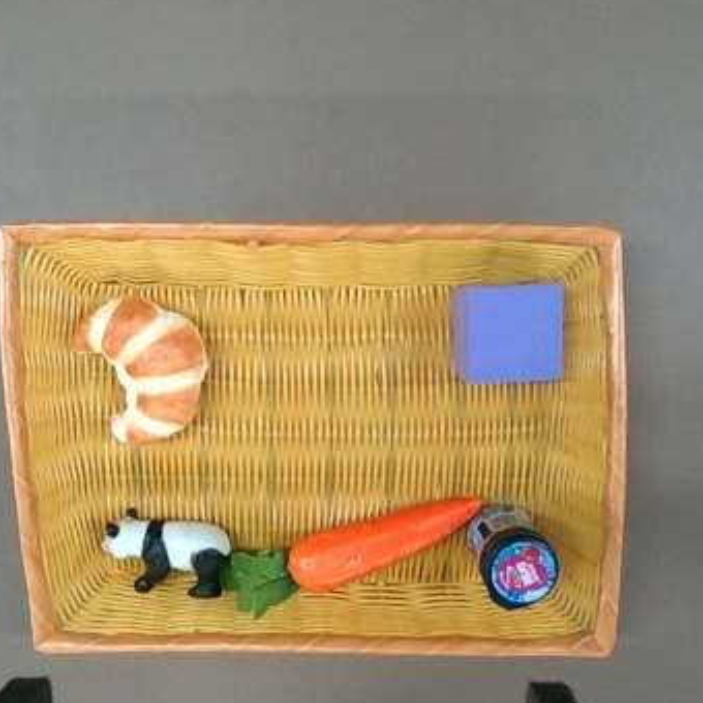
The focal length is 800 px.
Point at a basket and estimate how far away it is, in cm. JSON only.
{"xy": [335, 418], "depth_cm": 57.9}
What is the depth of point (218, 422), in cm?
57.9
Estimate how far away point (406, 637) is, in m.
0.547
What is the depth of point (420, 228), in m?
0.505
